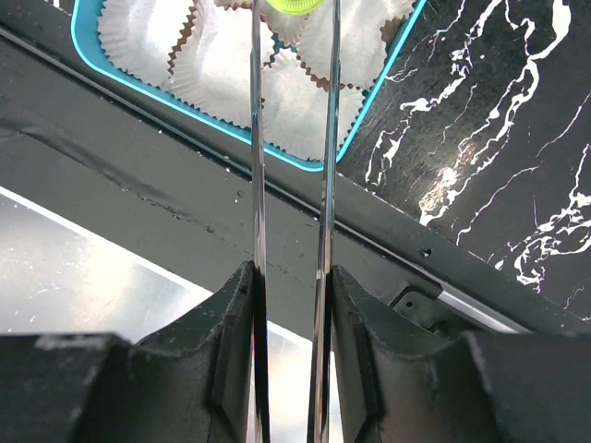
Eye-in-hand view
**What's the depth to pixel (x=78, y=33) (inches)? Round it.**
9 inches.

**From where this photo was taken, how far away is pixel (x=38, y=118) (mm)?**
292 millimeters.

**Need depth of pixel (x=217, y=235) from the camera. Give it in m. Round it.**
0.33 meters.

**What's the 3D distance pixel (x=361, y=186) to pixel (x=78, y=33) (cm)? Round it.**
22 centimeters.

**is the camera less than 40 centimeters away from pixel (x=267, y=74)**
Yep.

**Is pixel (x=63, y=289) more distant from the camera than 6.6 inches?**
Yep.

